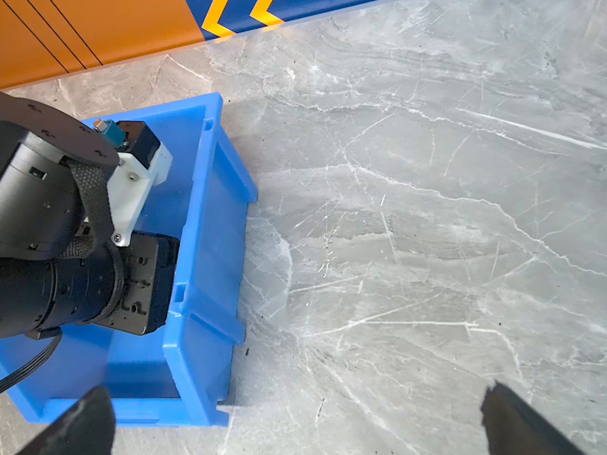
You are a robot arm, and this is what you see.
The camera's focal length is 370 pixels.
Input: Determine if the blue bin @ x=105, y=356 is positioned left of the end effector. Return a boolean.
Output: True
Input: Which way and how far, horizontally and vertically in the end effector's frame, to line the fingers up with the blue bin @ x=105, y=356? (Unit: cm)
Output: 18.0 left, 20.3 down
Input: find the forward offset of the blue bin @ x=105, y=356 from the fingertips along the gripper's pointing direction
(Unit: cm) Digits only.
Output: 19.1
